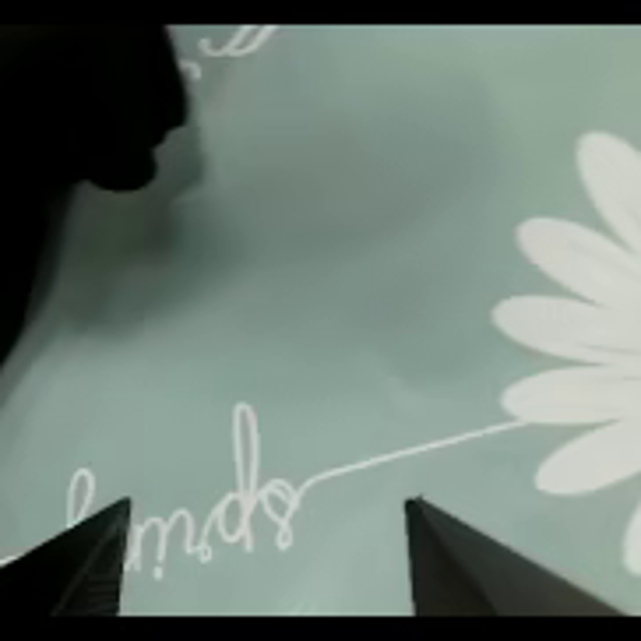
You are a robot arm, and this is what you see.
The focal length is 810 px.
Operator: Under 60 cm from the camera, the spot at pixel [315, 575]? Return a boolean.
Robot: True
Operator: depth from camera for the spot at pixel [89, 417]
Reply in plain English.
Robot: The estimated depth of the spot at pixel [89, 417] from the camera is 25.4 cm.
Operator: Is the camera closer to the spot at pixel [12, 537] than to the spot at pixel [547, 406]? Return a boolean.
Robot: False
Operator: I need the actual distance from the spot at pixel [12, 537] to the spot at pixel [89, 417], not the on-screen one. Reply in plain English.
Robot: distance from the spot at pixel [12, 537] to the spot at pixel [89, 417] is roughly 5.9 cm
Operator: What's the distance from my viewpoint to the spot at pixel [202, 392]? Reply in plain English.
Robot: The camera sees the spot at pixel [202, 392] at a depth of 23.7 cm.
